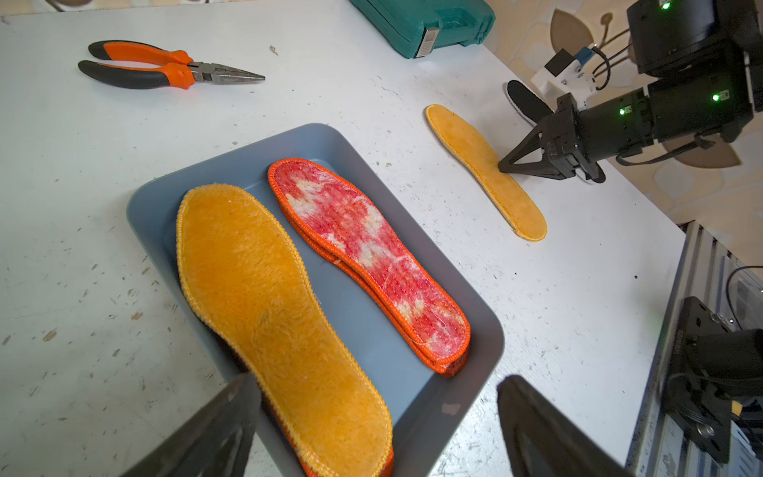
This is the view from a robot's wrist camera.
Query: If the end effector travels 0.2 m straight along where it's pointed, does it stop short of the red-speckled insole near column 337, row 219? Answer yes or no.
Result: no
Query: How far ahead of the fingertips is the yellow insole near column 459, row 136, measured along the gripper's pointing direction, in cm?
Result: Roughly 34.8 cm.
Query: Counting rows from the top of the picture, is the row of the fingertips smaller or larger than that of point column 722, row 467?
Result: The row number is smaller for the fingertips.
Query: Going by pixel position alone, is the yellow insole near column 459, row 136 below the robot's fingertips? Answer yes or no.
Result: No.
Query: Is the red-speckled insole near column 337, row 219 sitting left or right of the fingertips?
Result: Looks like left.
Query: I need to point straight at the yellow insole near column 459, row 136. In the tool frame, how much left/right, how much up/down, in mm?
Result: Aligning the claw with the yellow insole near column 459, row 136 in the gripper's frame takes 116 mm to the right and 35 mm up.
